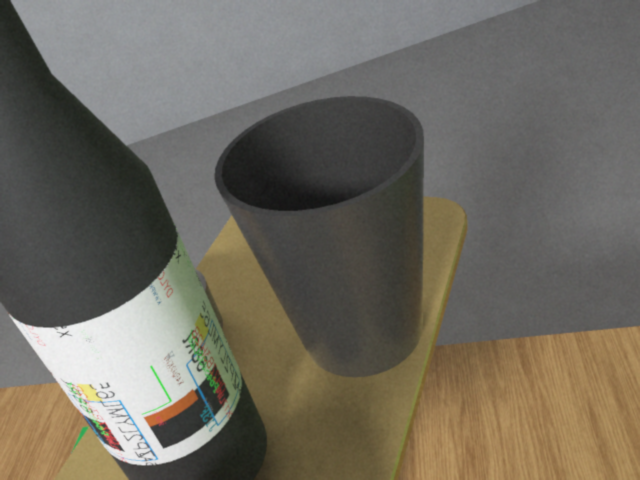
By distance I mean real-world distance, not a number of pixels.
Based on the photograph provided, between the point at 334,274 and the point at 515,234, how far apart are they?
166.2 cm

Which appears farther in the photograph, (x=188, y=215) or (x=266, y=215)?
(x=188, y=215)

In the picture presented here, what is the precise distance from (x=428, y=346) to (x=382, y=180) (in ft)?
0.265

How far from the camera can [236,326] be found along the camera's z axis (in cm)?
35.2

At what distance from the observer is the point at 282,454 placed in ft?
0.938

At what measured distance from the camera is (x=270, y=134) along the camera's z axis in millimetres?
297

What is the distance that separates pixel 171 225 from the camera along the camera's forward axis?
220 millimetres

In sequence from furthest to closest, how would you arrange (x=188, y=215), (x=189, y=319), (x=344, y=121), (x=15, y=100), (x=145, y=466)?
(x=188, y=215)
(x=344, y=121)
(x=145, y=466)
(x=189, y=319)
(x=15, y=100)

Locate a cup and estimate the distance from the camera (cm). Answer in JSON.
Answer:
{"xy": [343, 247], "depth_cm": 24.7}

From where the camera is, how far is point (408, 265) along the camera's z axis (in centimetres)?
27.3

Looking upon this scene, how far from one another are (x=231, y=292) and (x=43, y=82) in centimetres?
20.8

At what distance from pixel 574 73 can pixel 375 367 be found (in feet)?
7.853

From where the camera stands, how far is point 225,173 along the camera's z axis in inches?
10.76

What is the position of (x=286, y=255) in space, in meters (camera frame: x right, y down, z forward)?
(-0.013, 0.006, 0.254)

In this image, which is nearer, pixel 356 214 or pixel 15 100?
pixel 15 100

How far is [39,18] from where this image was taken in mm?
2384

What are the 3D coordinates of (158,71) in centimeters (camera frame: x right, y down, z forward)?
(-63.3, -66.1, 262.0)

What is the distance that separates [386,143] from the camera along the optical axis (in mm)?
293
